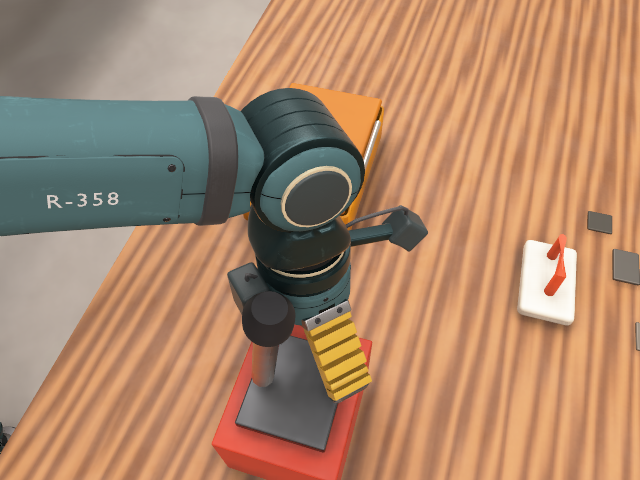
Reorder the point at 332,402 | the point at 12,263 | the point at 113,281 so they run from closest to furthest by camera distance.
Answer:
the point at 332,402
the point at 113,281
the point at 12,263

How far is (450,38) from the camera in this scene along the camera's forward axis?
2.970ft

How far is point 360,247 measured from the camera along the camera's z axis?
0.673 m

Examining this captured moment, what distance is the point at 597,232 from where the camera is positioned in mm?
679

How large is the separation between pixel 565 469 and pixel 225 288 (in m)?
0.406

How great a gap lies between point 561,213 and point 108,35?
6.706 feet

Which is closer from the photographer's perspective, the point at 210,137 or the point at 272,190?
the point at 210,137

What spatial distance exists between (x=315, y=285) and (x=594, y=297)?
0.413 metres

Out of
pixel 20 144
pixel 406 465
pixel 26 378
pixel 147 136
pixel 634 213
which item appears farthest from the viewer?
pixel 26 378

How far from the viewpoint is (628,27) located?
0.913 m

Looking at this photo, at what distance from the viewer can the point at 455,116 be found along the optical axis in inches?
31.52

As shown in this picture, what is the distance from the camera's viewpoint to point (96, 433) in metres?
0.552

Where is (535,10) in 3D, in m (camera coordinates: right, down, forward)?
(0.377, -0.401, 0.945)

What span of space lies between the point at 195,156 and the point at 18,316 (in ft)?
4.743

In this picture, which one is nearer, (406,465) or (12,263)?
(406,465)

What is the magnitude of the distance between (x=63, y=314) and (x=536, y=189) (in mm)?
1275

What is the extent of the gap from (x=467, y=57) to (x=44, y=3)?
2.144 m

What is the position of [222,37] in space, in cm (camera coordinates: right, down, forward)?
(-38.9, -80.9, 215.8)

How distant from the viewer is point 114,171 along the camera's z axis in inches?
10.14

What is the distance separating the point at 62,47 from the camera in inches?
84.29

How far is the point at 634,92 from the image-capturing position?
823mm

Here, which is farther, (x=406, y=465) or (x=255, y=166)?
(x=406, y=465)

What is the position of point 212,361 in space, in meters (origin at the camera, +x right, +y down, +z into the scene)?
(-0.118, 0.133, 0.593)
